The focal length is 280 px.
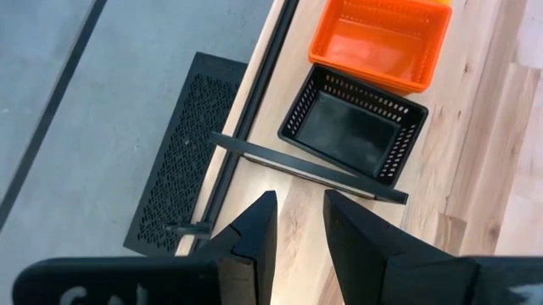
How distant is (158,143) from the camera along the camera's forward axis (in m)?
1.416

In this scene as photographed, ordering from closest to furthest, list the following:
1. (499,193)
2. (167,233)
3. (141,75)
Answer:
1. (499,193)
2. (167,233)
3. (141,75)

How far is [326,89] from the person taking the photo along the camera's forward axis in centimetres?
40.3

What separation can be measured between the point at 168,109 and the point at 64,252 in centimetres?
90.2

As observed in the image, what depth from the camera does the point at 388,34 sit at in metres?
0.407

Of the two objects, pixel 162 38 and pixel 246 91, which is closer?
pixel 246 91

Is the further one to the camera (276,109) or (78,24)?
(78,24)

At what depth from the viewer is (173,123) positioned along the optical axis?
2.611 feet

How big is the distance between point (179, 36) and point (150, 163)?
72.6 centimetres

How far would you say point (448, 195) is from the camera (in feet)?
1.351

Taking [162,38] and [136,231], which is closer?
[136,231]

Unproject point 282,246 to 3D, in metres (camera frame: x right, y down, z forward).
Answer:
(0.014, 0.144, 0.431)

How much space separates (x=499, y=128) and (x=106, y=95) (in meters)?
1.714

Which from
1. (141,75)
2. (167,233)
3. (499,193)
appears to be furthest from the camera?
(141,75)

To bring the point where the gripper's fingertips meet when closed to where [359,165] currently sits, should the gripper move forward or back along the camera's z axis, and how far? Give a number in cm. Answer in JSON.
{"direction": "forward", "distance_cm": 28.2}

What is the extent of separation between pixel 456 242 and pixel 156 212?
69.3 cm

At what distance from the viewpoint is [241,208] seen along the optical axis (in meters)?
0.449

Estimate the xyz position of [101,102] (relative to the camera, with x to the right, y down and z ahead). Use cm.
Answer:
(-96.0, -29.1, 151.4)

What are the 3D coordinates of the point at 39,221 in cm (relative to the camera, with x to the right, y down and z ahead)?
(-124.3, 35.2, 143.9)

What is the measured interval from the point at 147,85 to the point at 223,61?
881 millimetres

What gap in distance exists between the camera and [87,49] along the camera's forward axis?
1593mm

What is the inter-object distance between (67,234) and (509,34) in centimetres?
184.3

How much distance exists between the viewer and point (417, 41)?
1.302 feet

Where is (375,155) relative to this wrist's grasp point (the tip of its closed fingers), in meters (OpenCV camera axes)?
(0.134, -0.019, 0.281)

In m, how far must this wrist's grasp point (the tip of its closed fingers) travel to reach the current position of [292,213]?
0.337

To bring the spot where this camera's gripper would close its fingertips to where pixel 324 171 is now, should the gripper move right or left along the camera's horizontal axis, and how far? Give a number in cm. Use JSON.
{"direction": "right", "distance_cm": 3.8}

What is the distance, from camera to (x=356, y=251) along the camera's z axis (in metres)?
0.073
